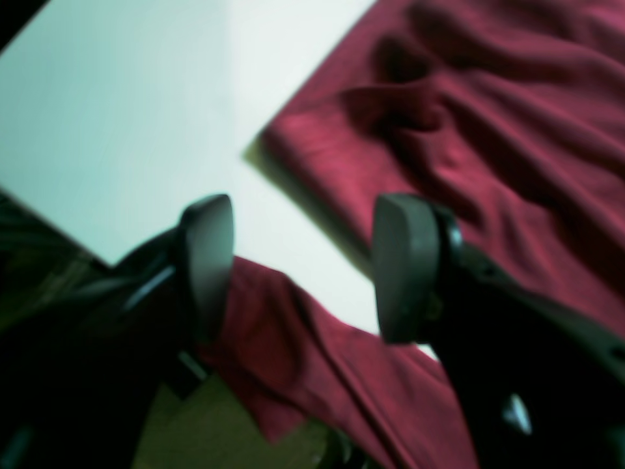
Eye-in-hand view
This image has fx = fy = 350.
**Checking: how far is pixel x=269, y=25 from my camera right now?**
18.7 centimetres

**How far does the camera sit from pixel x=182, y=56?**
18.1 centimetres

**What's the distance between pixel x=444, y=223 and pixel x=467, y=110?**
11.8 centimetres

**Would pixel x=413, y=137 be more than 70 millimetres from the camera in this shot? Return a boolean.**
true

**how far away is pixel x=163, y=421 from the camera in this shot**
85.5 centimetres

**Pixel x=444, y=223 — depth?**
8.5 centimetres

